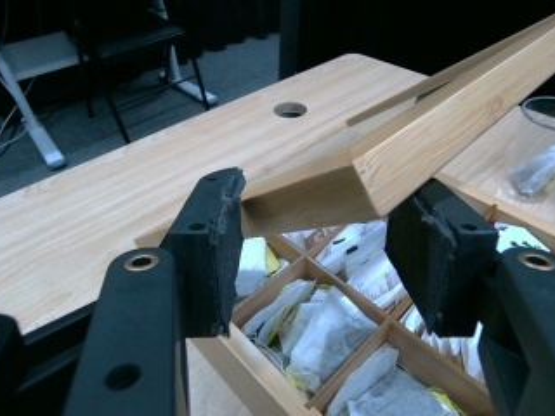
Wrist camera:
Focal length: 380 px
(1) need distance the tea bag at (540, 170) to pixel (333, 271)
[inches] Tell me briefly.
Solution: Somewhere around 10.4 in.
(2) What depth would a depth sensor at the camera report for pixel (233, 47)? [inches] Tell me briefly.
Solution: It's roughly 103.4 in from the lens.
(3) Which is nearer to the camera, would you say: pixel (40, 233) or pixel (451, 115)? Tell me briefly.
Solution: Looks like pixel (451, 115).
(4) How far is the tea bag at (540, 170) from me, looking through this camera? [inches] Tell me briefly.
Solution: The tea bag at (540, 170) sits about 14.3 in away.
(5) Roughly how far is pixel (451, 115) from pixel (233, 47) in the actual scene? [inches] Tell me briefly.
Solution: About 109.4 in, straight-line.
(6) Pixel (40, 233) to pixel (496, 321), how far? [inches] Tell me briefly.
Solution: Just about 16.5 in.
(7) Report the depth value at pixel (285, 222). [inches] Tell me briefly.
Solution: 4.2 in.
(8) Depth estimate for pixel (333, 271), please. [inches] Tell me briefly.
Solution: Roughly 9.9 in.
